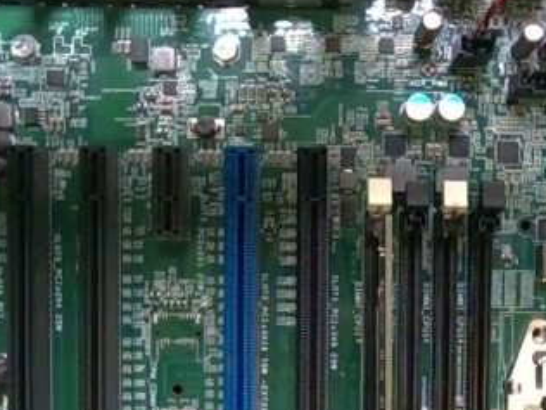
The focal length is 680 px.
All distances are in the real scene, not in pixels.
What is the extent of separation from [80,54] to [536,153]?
0.452ft

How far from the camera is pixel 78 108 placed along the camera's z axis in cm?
21.0

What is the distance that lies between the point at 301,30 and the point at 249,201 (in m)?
0.054

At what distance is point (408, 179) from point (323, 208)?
1.03 inches

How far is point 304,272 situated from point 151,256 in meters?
0.046

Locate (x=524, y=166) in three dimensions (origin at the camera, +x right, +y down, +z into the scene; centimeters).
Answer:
(7.5, -1.1, 20.0)

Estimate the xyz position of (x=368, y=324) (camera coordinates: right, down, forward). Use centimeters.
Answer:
(2.8, 3.5, 19.7)

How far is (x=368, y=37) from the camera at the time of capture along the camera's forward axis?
0.679ft

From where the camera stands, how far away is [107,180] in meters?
0.204

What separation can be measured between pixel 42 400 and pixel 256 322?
0.217 ft

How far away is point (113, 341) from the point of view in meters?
0.201

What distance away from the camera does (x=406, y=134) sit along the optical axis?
0.203m

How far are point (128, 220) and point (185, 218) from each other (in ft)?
0.059

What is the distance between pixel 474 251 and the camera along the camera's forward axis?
0.638 feet

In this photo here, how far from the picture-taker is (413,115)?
195 millimetres

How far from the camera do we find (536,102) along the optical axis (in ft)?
0.661

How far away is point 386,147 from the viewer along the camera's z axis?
20.3 cm

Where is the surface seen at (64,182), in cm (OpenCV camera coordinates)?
(-6.1, -0.6, 20.8)
